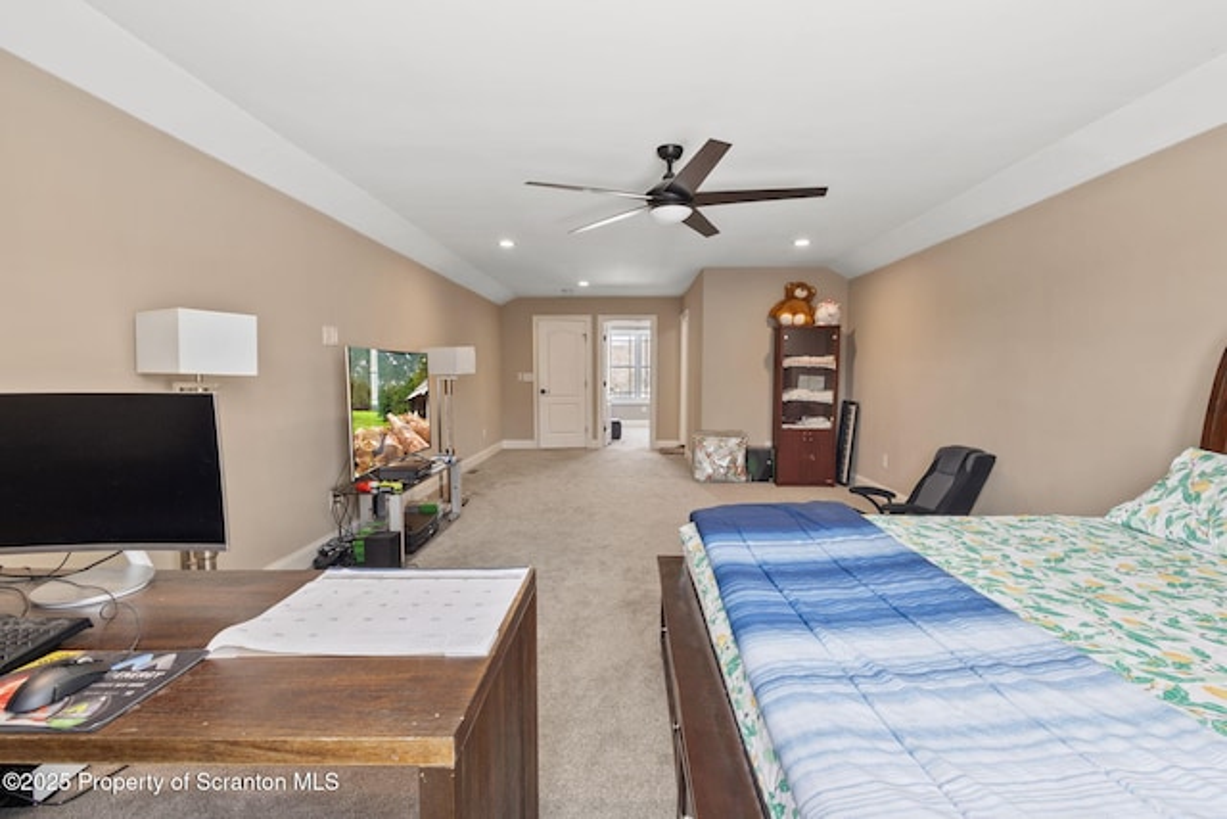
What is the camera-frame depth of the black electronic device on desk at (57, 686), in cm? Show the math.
Opposite edges: (6, 709), (104, 662)
Actual size across the view ≈ 16.1 cm
Size in the image = √((104 − 6)² + (709 − 662)²) = 109 px
Focal length ≈ 500 px
Distance = focal length × actual size / size in the image = 500 × 16.1 / 109 = 73.9 cm
